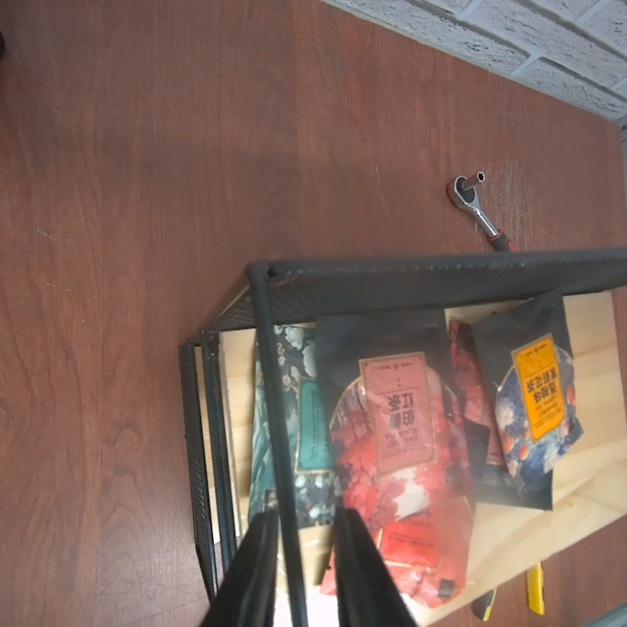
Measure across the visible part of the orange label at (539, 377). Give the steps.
Actual size ~ 5.1 cm
Opposite edges: (531, 343), (553, 429)
Size in the image = sqrt((553 - 531)**2 + (429 - 343)**2) = 89 px
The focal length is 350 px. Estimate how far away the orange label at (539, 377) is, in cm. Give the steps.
Distance = focal length * actual size / size in the image = 350 * 5.1 / 89 = 20.1 cm
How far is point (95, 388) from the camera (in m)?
0.273
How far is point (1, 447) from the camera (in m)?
0.248
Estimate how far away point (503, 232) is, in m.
0.456
